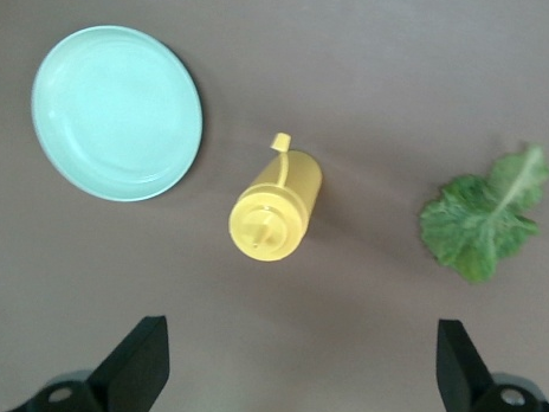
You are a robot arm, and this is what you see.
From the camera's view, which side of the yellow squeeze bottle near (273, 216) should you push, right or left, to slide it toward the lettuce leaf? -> Left.
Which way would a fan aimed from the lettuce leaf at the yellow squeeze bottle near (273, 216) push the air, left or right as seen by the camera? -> Left.
